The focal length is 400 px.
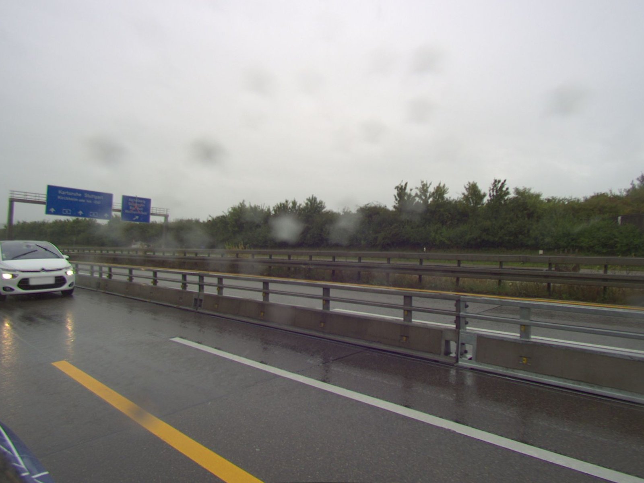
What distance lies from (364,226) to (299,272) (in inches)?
1186

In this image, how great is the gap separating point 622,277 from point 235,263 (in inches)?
625

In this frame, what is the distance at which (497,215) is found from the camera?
38.1 meters

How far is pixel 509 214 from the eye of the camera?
3691 cm

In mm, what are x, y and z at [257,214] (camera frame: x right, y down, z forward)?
(-9918, -4056, 62043)

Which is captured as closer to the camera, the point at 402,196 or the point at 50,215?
the point at 402,196

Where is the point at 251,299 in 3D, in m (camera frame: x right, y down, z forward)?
(-1.90, 1.53, 10.92)

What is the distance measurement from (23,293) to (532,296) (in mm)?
14236

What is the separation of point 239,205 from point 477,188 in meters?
38.3

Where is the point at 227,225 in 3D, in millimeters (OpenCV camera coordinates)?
(-15709, -2548, 66894)

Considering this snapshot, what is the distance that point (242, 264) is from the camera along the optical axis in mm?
20047

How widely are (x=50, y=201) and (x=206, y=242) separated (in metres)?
22.8

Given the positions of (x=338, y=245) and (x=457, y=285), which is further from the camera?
(x=338, y=245)

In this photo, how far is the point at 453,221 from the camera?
133ft

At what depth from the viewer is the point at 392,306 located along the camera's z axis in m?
9.66

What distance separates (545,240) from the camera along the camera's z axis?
110ft

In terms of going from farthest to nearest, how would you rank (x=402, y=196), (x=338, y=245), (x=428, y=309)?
(x=338, y=245) > (x=402, y=196) > (x=428, y=309)

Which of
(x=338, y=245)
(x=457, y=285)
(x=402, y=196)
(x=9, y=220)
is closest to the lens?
(x=457, y=285)

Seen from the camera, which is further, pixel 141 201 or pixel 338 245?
pixel 141 201

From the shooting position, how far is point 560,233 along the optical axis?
108 ft

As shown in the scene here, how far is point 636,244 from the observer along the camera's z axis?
28.6 m

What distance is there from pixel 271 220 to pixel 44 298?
158ft

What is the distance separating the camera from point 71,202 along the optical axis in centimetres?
6165
